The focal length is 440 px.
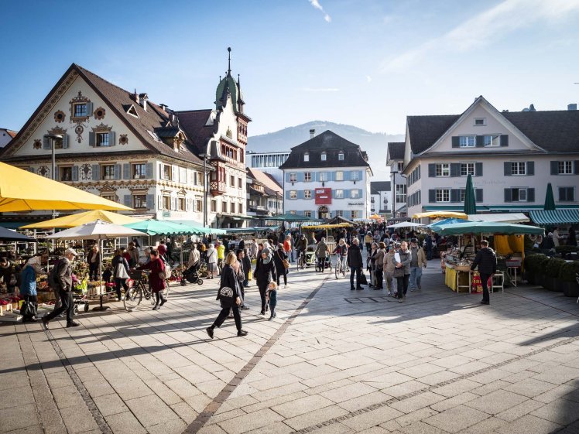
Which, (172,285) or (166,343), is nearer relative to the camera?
(166,343)

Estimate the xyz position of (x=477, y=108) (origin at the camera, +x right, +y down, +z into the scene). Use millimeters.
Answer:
(18034, -10369, 41875)

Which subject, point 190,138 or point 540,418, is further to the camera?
point 190,138

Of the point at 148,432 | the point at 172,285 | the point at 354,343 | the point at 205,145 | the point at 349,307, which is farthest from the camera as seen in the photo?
the point at 205,145

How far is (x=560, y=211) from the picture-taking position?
27.5 m

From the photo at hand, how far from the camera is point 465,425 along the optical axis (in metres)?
4.91

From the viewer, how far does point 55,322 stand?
1071cm

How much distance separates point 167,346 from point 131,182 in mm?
28294

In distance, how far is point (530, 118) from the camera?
46562mm

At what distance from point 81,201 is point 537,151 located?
44.1 metres

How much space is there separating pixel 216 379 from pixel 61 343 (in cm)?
405

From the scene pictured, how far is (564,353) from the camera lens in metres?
7.60

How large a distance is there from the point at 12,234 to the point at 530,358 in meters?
15.8

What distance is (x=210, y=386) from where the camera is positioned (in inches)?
245

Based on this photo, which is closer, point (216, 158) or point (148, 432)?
point (148, 432)

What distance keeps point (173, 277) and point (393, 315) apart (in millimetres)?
10902

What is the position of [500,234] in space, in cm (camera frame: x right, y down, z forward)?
(828, 67, 1717)

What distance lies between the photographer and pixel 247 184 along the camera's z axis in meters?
58.9

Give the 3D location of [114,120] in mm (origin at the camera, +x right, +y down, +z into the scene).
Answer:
(-13883, -7662, 34656)

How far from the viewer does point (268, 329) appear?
32.1 ft

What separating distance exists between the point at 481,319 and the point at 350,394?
19.8ft

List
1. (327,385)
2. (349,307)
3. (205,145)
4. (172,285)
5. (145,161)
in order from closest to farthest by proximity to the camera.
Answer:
(327,385) → (349,307) → (172,285) → (145,161) → (205,145)

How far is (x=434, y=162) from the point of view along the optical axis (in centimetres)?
4247
